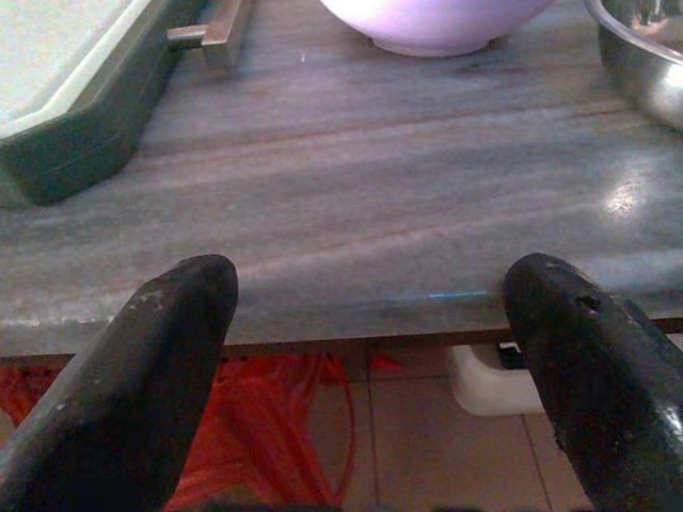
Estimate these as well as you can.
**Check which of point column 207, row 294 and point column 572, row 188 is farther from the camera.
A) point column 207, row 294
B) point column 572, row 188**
B)

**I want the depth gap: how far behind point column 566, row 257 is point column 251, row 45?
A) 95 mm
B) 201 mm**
A)

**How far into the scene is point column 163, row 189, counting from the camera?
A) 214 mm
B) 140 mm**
B)

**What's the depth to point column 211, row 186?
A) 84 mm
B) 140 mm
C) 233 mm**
B)

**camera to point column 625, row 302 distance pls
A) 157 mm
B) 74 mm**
B)

